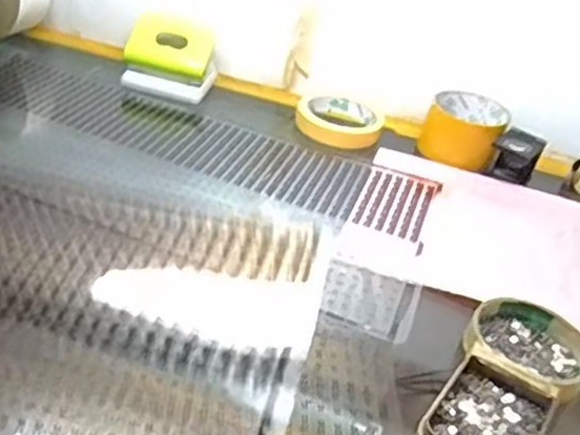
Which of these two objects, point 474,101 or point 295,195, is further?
point 474,101

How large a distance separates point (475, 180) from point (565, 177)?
0.356ft

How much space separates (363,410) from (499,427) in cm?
8.4

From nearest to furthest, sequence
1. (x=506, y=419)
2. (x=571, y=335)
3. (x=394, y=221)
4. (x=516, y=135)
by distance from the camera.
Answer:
(x=506, y=419), (x=571, y=335), (x=394, y=221), (x=516, y=135)

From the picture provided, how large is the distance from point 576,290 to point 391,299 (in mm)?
169

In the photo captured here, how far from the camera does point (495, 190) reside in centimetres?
66.9

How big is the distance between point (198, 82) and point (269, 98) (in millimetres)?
106

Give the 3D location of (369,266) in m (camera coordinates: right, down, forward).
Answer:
(0.062, 0.040, 0.529)

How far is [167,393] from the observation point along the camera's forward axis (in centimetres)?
39.0

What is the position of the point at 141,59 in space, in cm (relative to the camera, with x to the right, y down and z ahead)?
(-16.1, -17.1, 68.8)

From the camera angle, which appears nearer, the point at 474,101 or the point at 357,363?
the point at 357,363

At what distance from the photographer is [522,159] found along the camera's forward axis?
668mm

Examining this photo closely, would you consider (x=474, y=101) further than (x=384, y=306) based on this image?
Yes

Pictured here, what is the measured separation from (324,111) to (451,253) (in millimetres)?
248

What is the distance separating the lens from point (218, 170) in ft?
1.99

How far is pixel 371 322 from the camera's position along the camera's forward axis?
476 mm

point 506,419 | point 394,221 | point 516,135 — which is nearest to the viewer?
point 506,419

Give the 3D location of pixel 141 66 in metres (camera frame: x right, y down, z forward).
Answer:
(-0.163, -0.165, 0.696)

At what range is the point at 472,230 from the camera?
0.60 metres

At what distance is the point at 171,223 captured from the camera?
542 millimetres

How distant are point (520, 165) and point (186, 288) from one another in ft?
1.15

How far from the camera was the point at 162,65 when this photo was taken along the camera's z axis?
2.275 ft

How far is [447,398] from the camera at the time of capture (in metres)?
0.42
